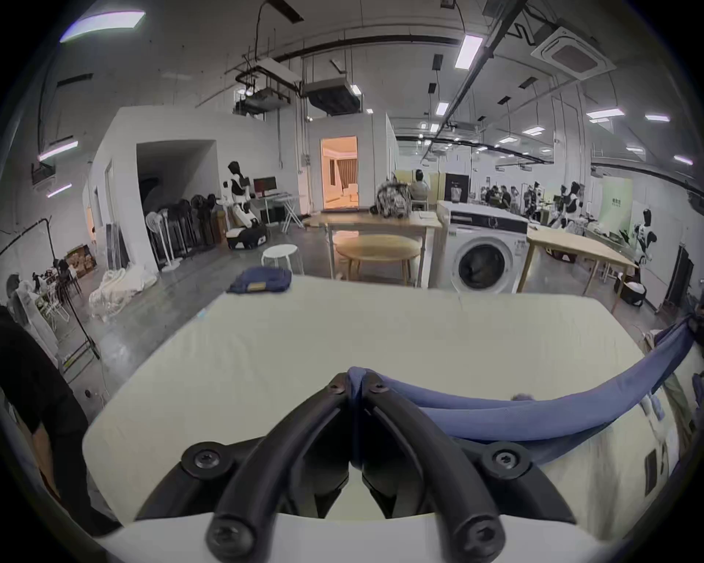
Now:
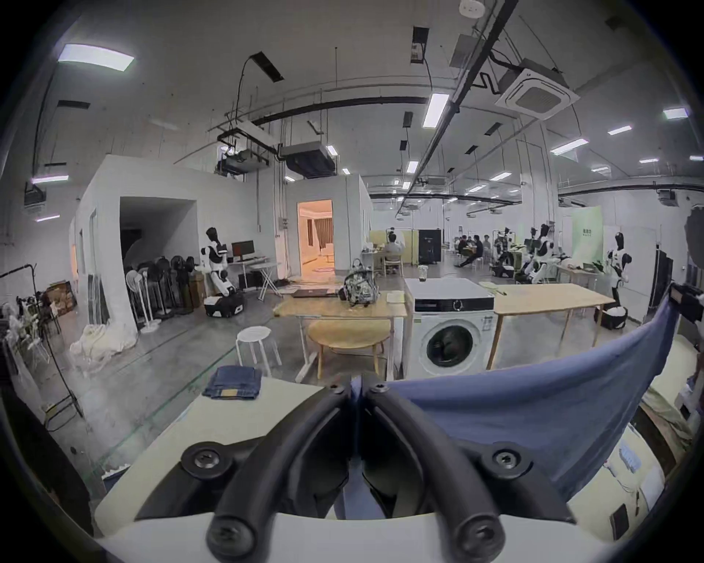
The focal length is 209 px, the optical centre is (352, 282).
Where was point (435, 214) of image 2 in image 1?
[462, 164]
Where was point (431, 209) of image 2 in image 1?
[458, 157]
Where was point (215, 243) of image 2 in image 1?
[237, 176]
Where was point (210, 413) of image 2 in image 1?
[234, 307]
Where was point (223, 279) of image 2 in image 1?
[246, 211]
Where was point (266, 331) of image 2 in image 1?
[293, 248]
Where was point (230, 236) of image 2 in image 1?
[252, 173]
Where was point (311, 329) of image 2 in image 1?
[340, 246]
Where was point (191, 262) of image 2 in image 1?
[212, 199]
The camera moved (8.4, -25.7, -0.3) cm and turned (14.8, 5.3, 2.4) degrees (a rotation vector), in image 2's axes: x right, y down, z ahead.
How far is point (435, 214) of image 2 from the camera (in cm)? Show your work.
In image 1: (462, 164)
Lens distortion: too large to triangulate
Estimated depth ≈ 738.3 cm
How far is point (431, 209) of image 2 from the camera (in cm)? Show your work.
In image 1: (458, 157)
Lens distortion: too large to triangulate
Estimated depth ≈ 739.2 cm
